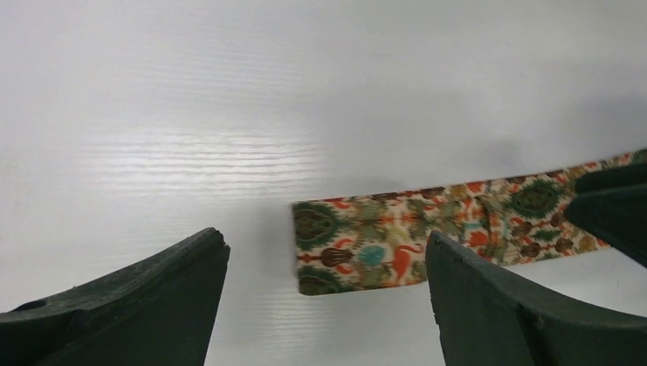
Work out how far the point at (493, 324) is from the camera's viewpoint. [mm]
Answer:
Approximately 80 mm.
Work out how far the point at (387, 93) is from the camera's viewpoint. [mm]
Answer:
Approximately 271 mm.
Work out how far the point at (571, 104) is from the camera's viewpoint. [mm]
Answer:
Approximately 297 mm.
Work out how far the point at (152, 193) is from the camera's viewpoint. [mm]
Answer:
Approximately 241 mm.
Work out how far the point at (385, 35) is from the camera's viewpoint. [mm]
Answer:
Approximately 272 mm.
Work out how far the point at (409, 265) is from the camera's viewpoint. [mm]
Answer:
Approximately 222 mm.
